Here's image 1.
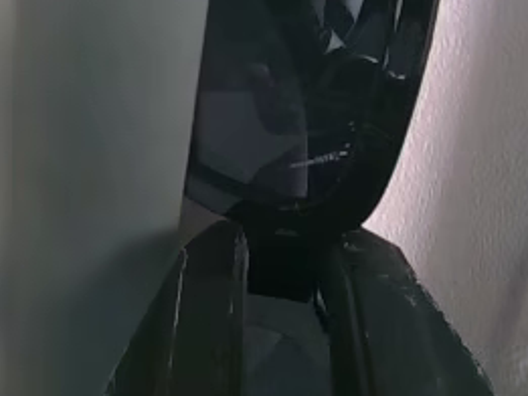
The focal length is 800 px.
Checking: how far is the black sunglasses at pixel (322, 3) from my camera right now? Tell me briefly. Close to 11.1 cm.
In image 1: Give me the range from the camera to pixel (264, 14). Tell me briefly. 11.3 cm from the camera.
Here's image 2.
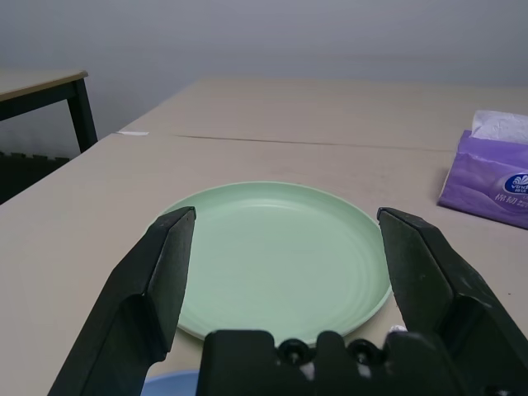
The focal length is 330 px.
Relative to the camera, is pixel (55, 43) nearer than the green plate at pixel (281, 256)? nope
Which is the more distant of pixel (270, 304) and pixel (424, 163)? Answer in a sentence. That would be pixel (424, 163).
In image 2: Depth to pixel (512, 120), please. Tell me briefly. Close to 32.5 cm.
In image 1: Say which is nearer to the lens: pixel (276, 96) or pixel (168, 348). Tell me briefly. Pixel (168, 348), by the look of it.
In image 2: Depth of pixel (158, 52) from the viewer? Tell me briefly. 148.7 cm, roughly.
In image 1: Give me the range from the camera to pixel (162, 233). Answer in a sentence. It's roughly 11.9 cm from the lens.
